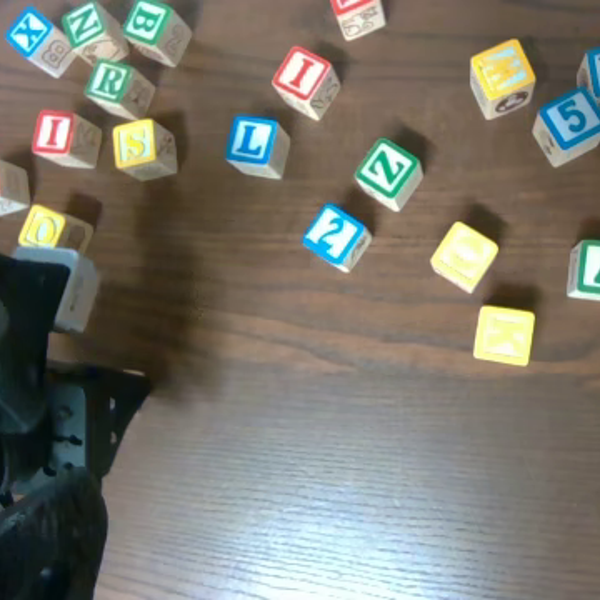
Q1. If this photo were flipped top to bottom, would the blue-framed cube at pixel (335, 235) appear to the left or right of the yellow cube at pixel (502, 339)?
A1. left

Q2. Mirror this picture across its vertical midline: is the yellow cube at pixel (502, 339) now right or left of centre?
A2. left

